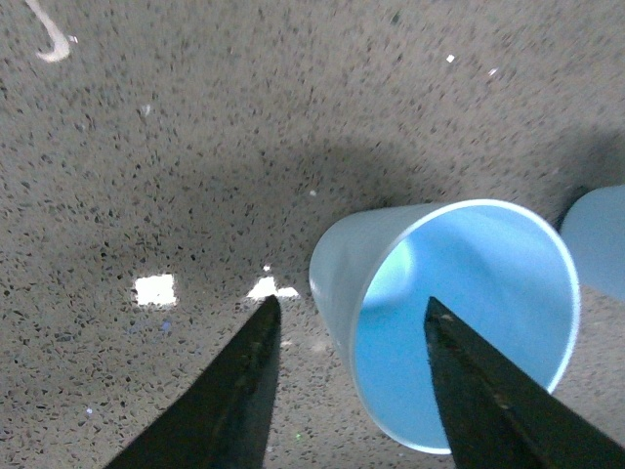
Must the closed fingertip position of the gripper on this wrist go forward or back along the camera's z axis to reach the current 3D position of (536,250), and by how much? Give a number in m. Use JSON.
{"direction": "forward", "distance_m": 0.019}

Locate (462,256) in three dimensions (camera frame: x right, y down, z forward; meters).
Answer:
(0.061, 0.007, 0.158)

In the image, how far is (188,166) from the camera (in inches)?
6.54

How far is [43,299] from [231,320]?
0.253 feet

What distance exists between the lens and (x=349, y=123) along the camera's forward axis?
0.181 metres

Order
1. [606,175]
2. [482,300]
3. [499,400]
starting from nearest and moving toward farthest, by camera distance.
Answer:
[499,400] → [482,300] → [606,175]

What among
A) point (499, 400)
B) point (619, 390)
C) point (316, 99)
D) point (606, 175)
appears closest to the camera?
point (499, 400)

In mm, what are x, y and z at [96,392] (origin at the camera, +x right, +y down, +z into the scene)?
(-94, 66, 168)

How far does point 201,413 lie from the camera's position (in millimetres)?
62

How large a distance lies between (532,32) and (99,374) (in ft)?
0.873

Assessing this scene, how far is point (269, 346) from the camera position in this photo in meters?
0.081

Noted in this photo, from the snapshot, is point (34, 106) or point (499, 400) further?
point (34, 106)

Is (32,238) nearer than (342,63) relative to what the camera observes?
Yes

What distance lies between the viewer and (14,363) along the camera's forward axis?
158 millimetres

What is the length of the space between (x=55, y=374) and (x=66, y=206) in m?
0.071

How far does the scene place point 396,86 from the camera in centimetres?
18.5

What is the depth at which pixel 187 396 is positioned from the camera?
0.066 metres

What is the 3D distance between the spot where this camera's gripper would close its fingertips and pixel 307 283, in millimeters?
85

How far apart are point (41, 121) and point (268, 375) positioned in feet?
0.457

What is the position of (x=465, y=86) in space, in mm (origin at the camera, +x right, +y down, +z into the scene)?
(77, -77, 193)

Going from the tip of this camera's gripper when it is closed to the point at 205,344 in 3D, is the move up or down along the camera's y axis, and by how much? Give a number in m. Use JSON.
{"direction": "down", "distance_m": 0.029}

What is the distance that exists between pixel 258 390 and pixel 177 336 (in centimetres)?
11.0

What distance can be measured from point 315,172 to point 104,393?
0.135 m

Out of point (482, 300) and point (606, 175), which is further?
point (606, 175)

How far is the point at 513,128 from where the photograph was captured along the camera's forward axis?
0.667 feet

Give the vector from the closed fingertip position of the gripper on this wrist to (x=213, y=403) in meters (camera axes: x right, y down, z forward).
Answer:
(-0.027, 0.008, -0.038)

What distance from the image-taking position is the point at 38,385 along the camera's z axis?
16.1 cm
